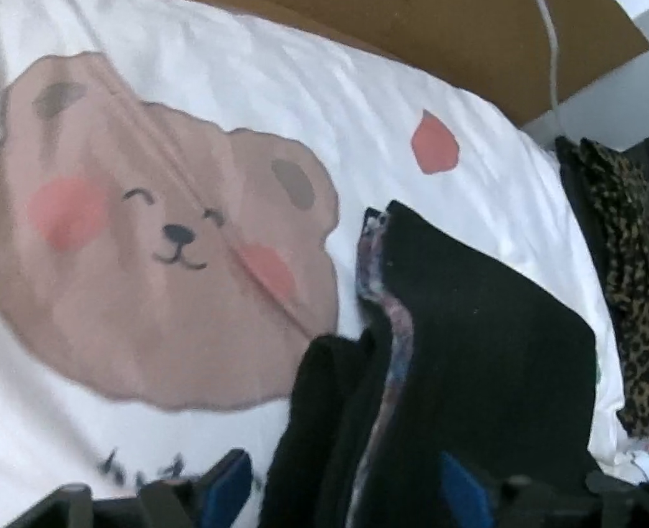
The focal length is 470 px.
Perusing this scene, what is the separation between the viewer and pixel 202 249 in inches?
8.58

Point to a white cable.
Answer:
[543,5]

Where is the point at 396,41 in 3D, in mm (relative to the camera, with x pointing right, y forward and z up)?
(69, 429, 231)

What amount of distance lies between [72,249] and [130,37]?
0.157 meters

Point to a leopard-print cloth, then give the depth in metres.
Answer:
(630, 260), 0.405 metres

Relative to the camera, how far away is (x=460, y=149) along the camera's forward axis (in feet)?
1.290

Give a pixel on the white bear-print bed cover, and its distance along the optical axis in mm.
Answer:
(40, 67), 203 mm

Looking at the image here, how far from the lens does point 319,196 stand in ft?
0.910

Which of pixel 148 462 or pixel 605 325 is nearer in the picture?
pixel 148 462

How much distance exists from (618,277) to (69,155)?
0.488 m

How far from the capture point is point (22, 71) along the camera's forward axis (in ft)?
0.645

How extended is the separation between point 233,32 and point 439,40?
0.225m

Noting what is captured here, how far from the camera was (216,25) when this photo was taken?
0.298 metres

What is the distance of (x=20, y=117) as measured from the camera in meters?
0.187

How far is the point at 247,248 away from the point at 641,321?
40.4cm

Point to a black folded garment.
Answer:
[481,347]

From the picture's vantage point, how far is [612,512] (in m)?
0.069

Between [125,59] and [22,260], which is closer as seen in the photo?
[22,260]

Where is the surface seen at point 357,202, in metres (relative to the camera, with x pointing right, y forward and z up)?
(0.021, 0.293, 0.039)

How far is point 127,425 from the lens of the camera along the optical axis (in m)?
0.163

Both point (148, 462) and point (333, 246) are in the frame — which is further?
point (333, 246)
